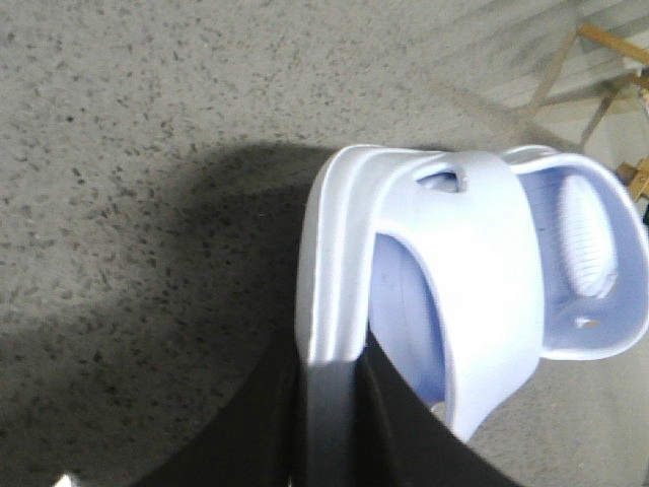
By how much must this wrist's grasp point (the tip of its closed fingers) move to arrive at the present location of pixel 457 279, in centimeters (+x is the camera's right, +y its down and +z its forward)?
(4.0, -1.6, 3.3)

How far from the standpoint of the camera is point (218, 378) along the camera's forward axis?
15.9 centimetres

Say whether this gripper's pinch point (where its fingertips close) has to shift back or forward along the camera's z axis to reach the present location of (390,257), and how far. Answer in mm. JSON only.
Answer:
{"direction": "forward", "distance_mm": 43}

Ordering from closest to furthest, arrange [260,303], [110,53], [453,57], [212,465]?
[212,465] → [110,53] → [260,303] → [453,57]

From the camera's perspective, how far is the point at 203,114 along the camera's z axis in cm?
17.7

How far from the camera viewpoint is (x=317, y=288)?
105 mm

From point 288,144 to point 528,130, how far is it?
0.356m

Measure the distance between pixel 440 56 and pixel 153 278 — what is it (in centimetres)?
28.0

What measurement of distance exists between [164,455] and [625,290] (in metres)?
0.194

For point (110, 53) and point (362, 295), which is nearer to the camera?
point (362, 295)

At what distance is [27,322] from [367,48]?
0.714 ft

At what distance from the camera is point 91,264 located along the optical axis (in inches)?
5.36

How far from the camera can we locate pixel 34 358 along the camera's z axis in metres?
0.121

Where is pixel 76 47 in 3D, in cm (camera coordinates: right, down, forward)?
(-7.2, -5.1, 14.6)

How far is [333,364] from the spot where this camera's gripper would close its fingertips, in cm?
1.9

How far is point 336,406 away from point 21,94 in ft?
0.367

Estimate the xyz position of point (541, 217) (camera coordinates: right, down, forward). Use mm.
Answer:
(100, -3, 234)

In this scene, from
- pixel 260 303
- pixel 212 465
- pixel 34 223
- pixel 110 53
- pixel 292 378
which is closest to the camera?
pixel 212 465

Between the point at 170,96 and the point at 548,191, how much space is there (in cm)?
16.8

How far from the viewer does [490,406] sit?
163 millimetres

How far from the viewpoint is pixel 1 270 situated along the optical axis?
12.0 cm

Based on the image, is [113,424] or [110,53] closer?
[113,424]

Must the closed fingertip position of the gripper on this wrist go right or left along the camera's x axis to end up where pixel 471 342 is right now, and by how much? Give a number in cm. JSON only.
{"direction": "right", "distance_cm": 4.4}

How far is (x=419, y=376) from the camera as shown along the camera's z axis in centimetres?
16.2

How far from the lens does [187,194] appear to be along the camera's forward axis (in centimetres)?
16.4

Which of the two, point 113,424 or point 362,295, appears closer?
point 362,295

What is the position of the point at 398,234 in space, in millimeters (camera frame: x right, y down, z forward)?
(21, 3, 141)
